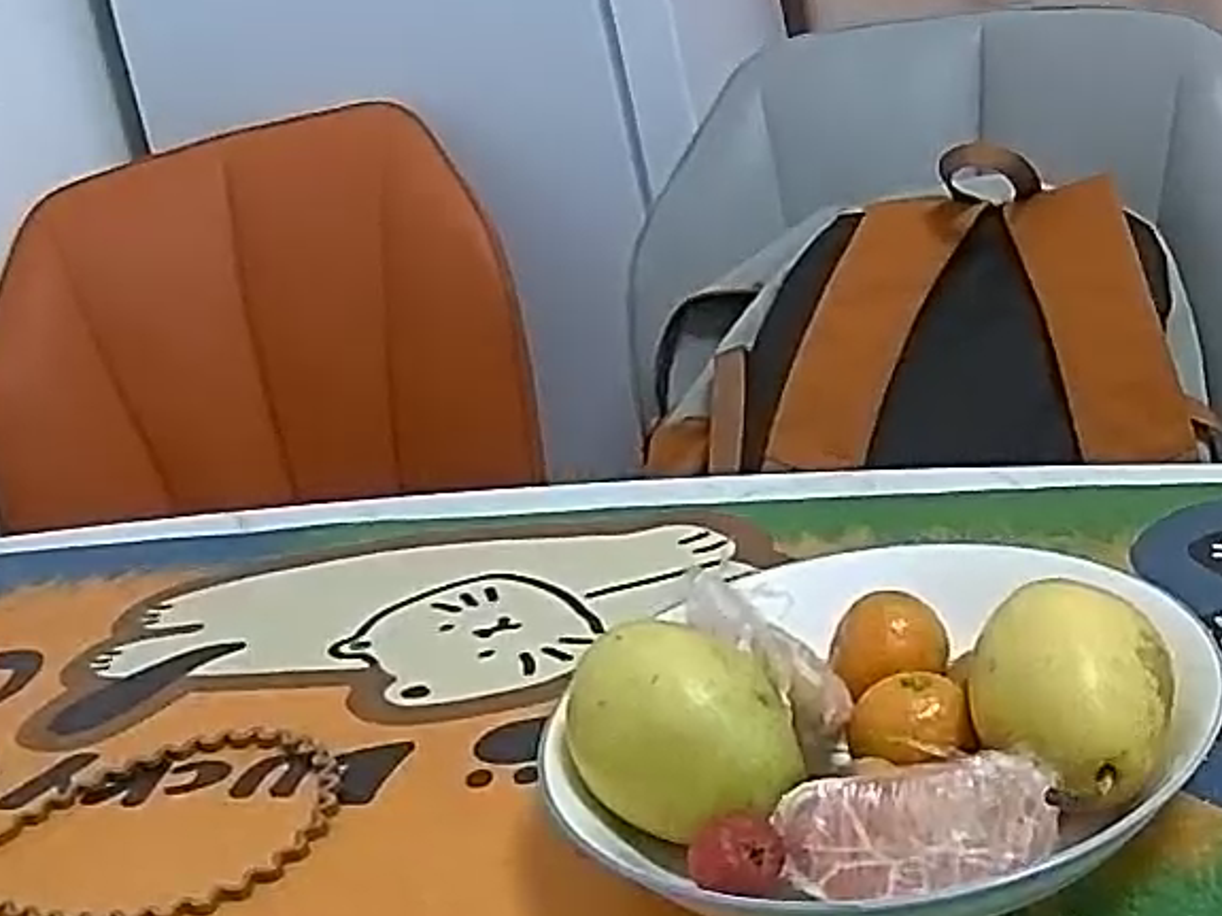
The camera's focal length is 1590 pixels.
The white bowl at <1193, 670> lies, in relation to the small red fruit at <736, 851>, on the right side of it in the image.
The answer for where the small red fruit at <736, 851> is vertically in the image relative to the white bowl at <1193, 670> is down.
The photo shows the plastic-wrapped peeled citrus at <906, 825>, relative to the white bowl at <1193, 670>, on the left.
